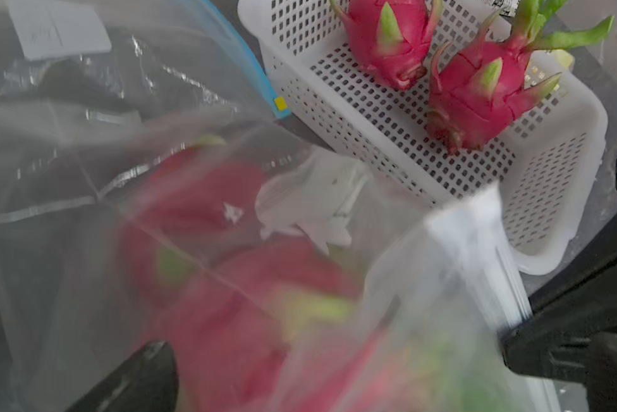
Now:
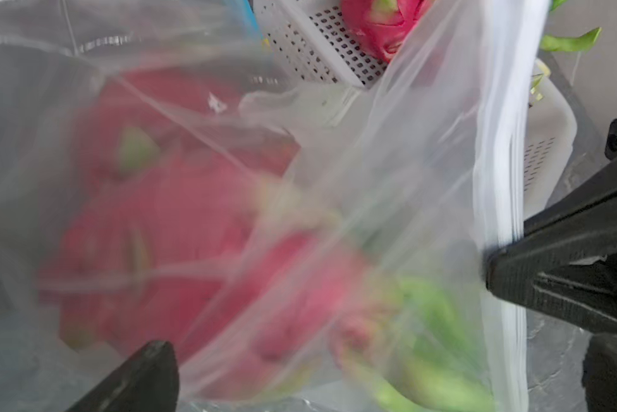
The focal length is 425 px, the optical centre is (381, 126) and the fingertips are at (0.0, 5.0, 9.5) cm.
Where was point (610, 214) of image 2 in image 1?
[614, 285]
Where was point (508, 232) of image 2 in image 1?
[516, 315]
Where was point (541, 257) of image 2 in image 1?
[552, 335]
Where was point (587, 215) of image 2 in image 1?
[592, 286]
